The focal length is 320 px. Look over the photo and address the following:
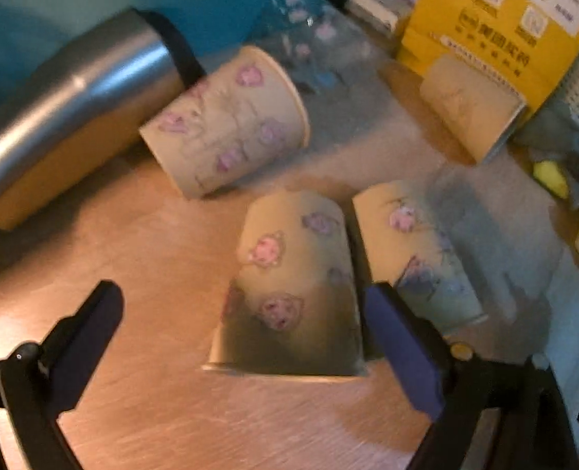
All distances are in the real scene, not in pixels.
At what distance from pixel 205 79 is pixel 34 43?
150 millimetres

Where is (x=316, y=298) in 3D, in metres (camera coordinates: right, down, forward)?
(0.010, 0.024, 0.119)

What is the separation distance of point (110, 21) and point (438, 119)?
0.27m

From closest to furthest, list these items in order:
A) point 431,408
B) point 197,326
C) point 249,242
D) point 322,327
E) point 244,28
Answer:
1. point 431,408
2. point 322,327
3. point 249,242
4. point 197,326
5. point 244,28

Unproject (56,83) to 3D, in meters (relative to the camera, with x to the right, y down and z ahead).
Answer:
(-0.122, -0.080, 0.121)

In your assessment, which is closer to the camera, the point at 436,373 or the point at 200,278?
the point at 436,373

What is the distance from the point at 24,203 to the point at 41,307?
6.5 centimetres

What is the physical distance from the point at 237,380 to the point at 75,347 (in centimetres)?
10.3

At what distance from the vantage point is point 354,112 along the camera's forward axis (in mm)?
240

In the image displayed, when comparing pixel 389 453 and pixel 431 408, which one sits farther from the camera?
pixel 389 453

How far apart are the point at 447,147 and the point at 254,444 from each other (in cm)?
26.0

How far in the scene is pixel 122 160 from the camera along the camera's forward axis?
0.19 metres

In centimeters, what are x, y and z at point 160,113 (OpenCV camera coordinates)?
(-6.8, -6.5, 15.0)

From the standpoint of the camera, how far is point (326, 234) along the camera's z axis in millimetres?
138

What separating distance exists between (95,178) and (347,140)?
184 millimetres

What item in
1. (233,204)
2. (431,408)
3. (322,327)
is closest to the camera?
(431,408)

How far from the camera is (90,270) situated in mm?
162

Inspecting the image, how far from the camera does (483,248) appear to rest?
0.21 meters

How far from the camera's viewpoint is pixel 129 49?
0.13m

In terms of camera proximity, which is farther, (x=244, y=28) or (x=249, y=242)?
(x=244, y=28)

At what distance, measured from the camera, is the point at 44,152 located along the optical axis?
0.423 ft

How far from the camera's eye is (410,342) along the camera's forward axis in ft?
0.28

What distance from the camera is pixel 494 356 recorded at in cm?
18.3
